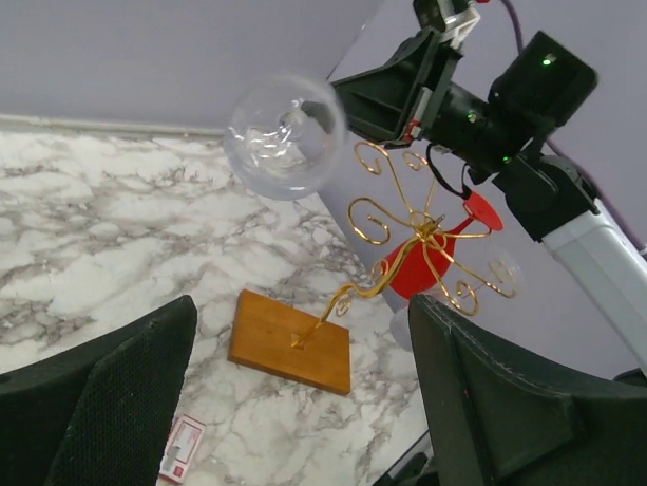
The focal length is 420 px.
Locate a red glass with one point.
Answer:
(430, 257)

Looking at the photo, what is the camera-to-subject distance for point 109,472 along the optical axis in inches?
3.28

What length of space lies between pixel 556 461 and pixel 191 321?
112mm

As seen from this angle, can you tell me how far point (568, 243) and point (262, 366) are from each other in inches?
16.96

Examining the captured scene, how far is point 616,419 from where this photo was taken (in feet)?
0.154

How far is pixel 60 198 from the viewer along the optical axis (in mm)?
592

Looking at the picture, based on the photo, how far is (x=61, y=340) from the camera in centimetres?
48.6

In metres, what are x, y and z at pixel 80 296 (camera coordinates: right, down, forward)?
(-0.314, 0.069, 0.529)

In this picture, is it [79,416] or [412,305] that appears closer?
[79,416]

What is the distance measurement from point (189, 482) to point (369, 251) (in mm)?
608

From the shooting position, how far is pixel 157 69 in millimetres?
702

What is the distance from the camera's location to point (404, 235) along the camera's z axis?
902 millimetres

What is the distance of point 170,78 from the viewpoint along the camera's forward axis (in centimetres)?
73.2

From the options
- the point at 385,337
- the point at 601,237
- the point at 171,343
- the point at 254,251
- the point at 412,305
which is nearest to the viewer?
the point at 171,343

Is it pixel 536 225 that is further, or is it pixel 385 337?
pixel 385 337

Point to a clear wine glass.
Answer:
[284, 134]

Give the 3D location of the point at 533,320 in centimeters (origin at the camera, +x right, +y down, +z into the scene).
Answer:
(38.7, 14.3, 75.6)

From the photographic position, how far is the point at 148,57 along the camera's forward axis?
0.675 meters

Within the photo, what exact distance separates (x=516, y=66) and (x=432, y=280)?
32.3 cm
